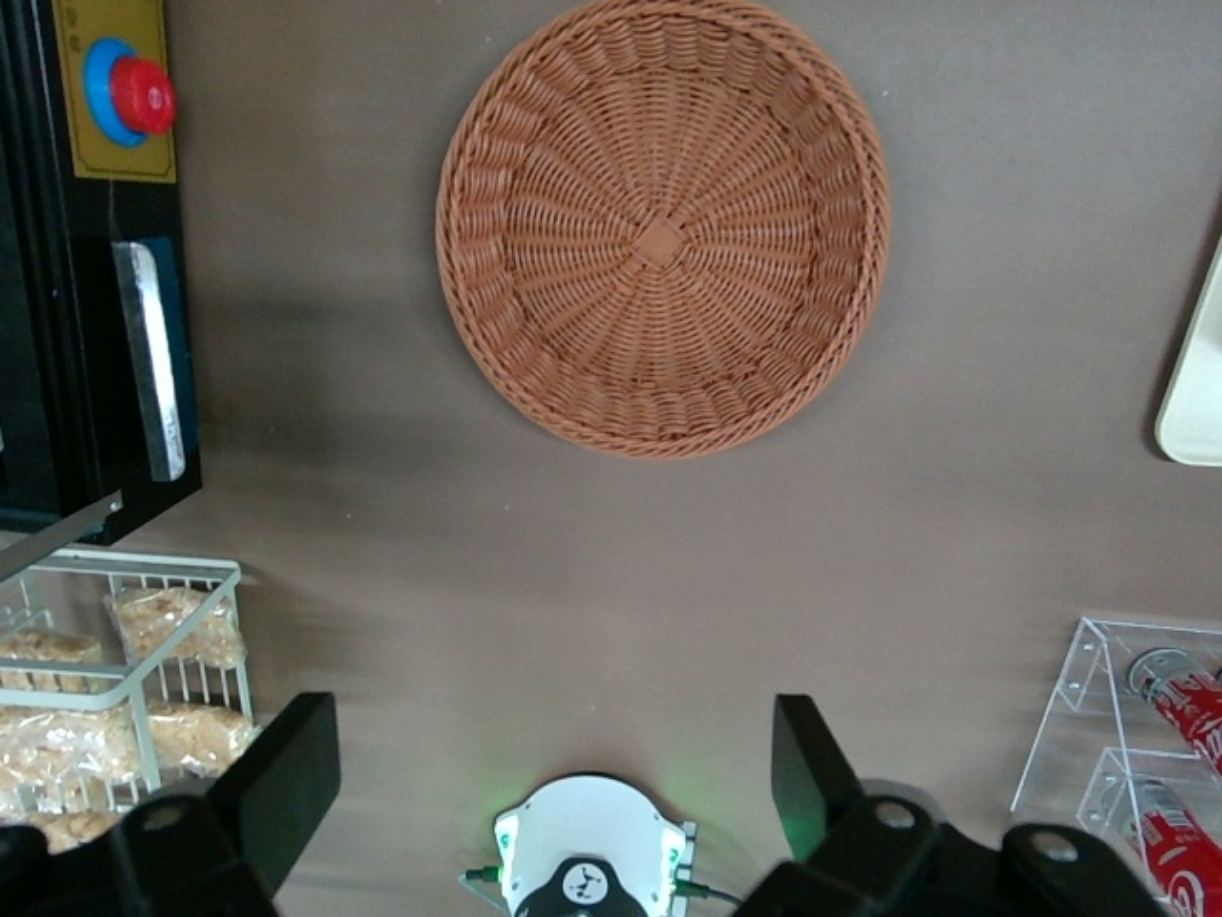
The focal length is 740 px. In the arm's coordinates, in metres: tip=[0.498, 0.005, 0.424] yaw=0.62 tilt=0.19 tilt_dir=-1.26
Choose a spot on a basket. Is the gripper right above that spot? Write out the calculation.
Basket: at (663, 218)
Spot straight below the gripper: (627, 352)
Error right in the image: about 0.026 m
Error up in the image: about 0.095 m
Image right, in the arm's axes = (cos(yaw), sin(yaw)) = (cos(0.62), sin(0.62)) = (0.814, 0.581)
Image up, in the arm's axes = (-sin(yaw), cos(yaw)) = (-0.581, 0.814)
Move = error right * image right + error up * image up = 0.026 * (0.814, 0.581) + 0.095 * (-0.581, 0.814) = (-0.034, 0.092) m
New position = tip + move = (0.498, 0.005) + (-0.034, 0.092) = (0.464, 0.097) m
Length of the move = sqrt((-0.034)^2 + 0.092^2) = 0.098 m
Lined up (within 0.02 m)? 0.098 >= 0.02, so no
